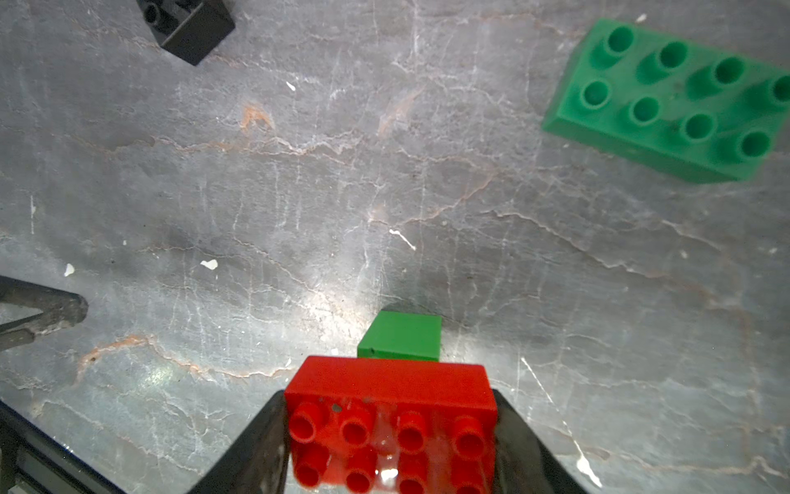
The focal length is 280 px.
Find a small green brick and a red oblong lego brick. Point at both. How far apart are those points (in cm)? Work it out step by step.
Small green brick: pixel (401, 336), depth ≈ 12.0 cm
Red oblong lego brick: pixel (391, 385), depth ≈ 8.6 cm
Difference in the image plane ≈ 0.7 cm
Depth difference = 12.0 - 8.6 = 3.4 cm
Straight-line distance = sqrt(difference in the image plane^2 + depth difference^2) = sqrt(0.7^2 + 3.4^2) = 3.5 cm
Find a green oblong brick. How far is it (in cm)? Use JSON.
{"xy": [671, 102], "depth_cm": 9.1}
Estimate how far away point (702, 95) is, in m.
0.089
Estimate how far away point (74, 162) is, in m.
0.177
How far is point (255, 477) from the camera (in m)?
0.068
